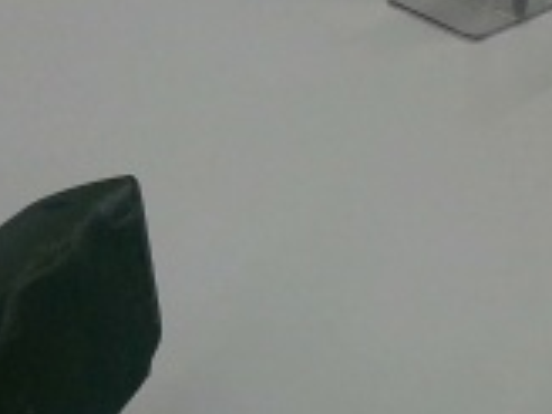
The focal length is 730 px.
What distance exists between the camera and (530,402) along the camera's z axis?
179 millimetres

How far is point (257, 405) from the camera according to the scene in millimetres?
179

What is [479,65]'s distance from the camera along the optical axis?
33.4cm

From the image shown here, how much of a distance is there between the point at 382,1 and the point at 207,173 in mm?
183

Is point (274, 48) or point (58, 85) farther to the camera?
point (274, 48)

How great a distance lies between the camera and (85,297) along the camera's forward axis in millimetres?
80

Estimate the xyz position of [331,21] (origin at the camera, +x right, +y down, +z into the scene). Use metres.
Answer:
(0.028, -0.090, 0.363)

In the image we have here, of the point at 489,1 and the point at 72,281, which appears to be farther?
the point at 489,1

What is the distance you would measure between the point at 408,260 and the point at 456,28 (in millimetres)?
177

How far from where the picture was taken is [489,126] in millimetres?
291

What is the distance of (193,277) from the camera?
21.5 cm

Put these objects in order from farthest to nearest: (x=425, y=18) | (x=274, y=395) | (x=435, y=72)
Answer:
1. (x=425, y=18)
2. (x=435, y=72)
3. (x=274, y=395)

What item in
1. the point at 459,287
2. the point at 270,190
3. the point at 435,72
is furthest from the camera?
the point at 435,72

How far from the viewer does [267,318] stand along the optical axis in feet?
0.664

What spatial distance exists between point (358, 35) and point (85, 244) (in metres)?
0.290

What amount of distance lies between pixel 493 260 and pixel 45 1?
238 millimetres

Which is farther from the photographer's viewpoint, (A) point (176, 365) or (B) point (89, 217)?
(A) point (176, 365)

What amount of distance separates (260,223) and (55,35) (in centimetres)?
14.8

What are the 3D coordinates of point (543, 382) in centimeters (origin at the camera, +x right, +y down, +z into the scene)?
(7.1, 4.7, 18.4)

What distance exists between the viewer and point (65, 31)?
0.333 meters

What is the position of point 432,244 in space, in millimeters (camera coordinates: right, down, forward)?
(50, 12, 230)

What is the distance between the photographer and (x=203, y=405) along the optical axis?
0.179 meters

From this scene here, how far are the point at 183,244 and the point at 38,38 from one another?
0.143m
